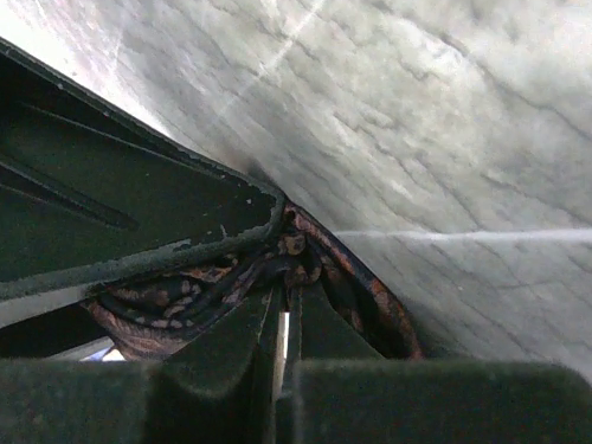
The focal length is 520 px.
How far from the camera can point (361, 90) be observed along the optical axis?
0.08m

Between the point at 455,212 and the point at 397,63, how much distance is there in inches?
1.02

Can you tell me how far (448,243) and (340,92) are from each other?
0.102 feet

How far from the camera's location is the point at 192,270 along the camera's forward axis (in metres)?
0.12

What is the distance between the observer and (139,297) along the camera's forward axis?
0.406 ft

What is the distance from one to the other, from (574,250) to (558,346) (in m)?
0.03

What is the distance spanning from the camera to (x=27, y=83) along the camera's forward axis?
0.12 m

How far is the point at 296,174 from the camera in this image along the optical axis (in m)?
0.12

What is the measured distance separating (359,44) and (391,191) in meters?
0.03

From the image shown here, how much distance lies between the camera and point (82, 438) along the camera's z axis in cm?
3.1

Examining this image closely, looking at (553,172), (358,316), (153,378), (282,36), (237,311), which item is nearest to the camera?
(153,378)

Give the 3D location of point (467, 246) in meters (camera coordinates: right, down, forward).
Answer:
(0.028, 0.004, 0.083)

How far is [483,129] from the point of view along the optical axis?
62 millimetres

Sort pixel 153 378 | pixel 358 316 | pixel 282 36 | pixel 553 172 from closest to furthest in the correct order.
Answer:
pixel 153 378, pixel 553 172, pixel 282 36, pixel 358 316

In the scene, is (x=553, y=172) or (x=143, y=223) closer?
(x=553, y=172)

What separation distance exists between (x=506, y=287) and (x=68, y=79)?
10.3cm

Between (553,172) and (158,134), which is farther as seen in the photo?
(158,134)

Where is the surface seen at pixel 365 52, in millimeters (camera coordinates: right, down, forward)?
(10, -23, 70)

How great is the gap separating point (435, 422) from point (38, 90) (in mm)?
119

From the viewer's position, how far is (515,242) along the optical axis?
73 mm

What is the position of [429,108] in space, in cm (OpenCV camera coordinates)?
(1.8, -1.5, 6.7)

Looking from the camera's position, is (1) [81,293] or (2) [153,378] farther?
(1) [81,293]

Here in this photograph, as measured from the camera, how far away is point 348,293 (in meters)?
0.12
